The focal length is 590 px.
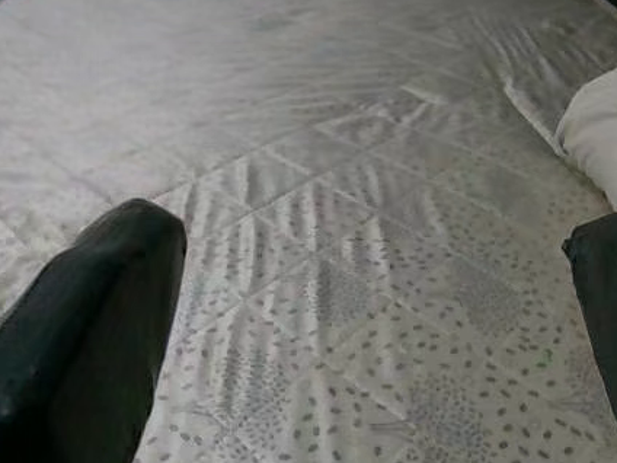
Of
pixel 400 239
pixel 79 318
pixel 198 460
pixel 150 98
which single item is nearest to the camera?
pixel 79 318

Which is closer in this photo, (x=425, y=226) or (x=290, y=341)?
(x=290, y=341)

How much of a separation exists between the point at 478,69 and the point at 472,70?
0.49 inches

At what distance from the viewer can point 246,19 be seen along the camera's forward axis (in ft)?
3.583

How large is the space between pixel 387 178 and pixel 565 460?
375 mm

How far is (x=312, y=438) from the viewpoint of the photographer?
45.8 centimetres

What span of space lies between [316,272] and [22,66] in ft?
2.129

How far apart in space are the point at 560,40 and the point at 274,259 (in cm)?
75.6

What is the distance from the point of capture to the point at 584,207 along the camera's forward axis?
2.252ft

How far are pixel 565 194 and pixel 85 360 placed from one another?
72.5 centimetres

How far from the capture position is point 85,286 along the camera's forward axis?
7.0 cm

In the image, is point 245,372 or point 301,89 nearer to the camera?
point 245,372

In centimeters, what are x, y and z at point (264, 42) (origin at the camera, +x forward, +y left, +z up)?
(101.3, 7.5, 32.5)

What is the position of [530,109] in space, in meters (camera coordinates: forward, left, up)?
(0.859, -0.330, 0.180)

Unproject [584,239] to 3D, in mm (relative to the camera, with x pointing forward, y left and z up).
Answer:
(99, -47, -1)

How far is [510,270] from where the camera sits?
1.979 feet

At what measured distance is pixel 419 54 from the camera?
986mm

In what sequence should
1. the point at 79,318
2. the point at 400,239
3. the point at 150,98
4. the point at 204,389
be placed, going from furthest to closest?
the point at 150,98 > the point at 400,239 > the point at 204,389 > the point at 79,318

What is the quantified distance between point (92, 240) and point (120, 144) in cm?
73.3

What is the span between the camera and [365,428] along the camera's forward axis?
0.464 meters

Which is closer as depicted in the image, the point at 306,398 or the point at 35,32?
the point at 306,398

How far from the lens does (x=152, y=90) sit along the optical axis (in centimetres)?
88.1

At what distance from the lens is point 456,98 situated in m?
0.876
